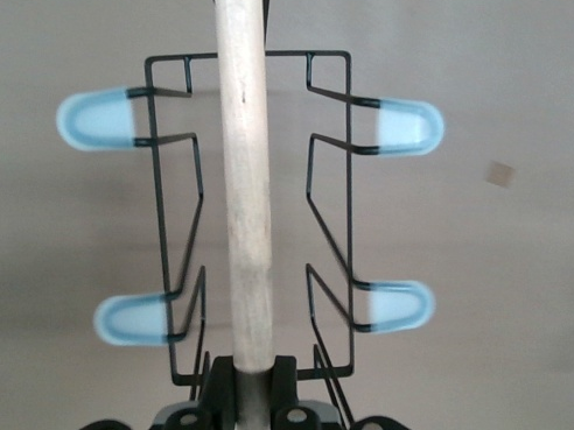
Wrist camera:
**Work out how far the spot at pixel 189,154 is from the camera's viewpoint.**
Approx. 443 mm.

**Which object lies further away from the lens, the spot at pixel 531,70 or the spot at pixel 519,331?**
The spot at pixel 519,331.

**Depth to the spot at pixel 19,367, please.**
Approx. 467 mm.

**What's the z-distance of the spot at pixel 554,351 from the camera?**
Approx. 564 mm.

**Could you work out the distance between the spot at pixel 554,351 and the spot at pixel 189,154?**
Approx. 502 mm.

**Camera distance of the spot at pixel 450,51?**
Approx. 457 mm.

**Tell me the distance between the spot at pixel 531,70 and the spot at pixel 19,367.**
Approx. 622 mm.

